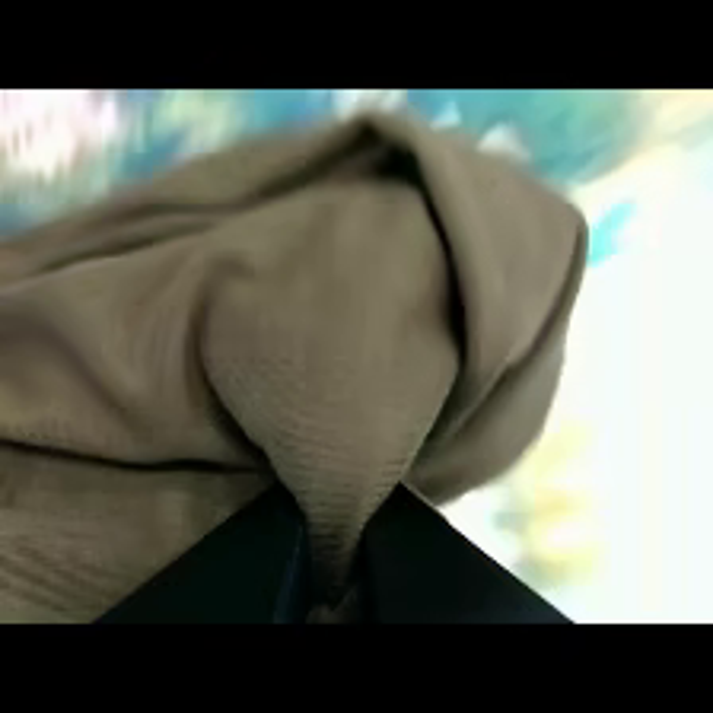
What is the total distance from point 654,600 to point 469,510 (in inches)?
2.32

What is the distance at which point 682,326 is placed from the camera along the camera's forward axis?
23.2cm

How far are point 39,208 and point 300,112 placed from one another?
10.2cm

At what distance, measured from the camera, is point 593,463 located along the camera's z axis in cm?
23.4

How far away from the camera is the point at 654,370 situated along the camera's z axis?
0.764 feet

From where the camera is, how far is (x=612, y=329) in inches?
9.30

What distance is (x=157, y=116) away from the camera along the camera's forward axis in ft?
0.908

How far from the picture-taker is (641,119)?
9.49 inches

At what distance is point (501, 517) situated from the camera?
238 mm

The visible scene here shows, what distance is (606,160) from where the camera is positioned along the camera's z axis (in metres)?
0.242

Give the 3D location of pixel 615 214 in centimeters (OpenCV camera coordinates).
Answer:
(8.9, -4.8, 23.9)

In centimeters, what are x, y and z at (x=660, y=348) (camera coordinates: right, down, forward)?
(10.0, -0.6, 23.3)

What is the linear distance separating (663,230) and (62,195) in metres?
0.207

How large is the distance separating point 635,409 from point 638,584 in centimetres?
5.2

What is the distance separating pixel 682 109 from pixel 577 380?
91 mm

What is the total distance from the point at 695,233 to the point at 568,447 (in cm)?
7.6

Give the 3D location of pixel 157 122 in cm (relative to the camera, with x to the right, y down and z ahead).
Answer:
(-6.3, -8.9, 27.6)

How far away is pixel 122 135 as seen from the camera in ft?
0.913
